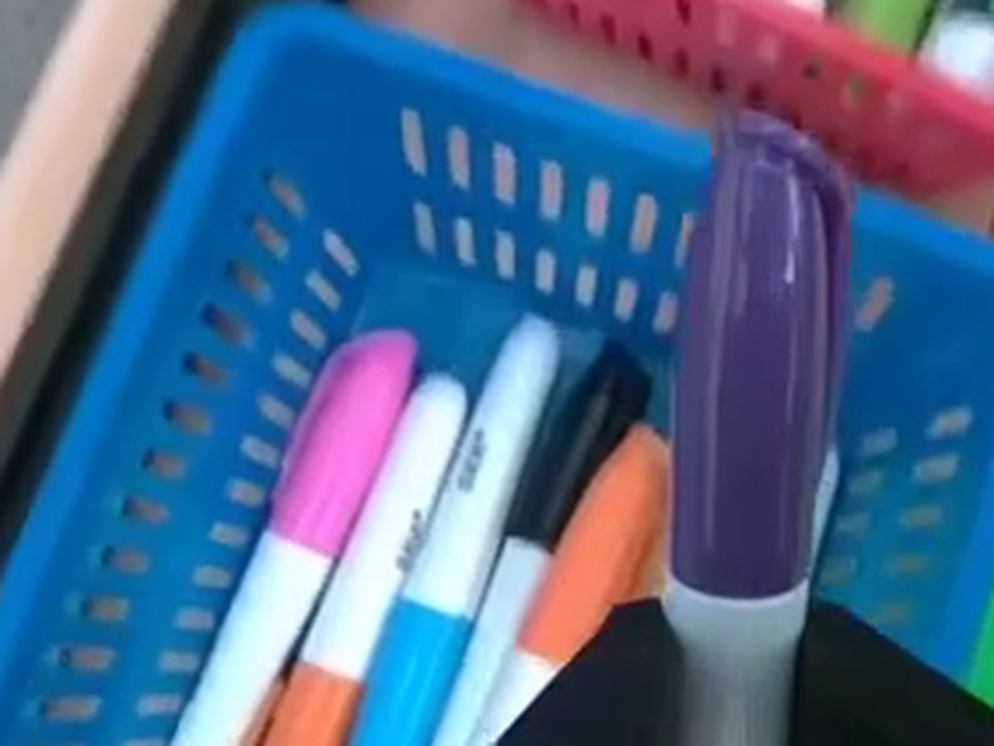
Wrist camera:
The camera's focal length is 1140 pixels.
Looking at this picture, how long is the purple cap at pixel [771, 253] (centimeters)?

3.8 centimeters

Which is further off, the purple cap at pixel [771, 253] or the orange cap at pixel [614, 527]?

the orange cap

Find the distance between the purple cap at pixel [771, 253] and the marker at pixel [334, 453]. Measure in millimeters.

111 millimeters

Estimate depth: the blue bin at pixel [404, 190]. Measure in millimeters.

176 millimeters

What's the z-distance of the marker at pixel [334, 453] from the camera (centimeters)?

18.1 centimeters

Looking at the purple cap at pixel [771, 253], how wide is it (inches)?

0.5 inches

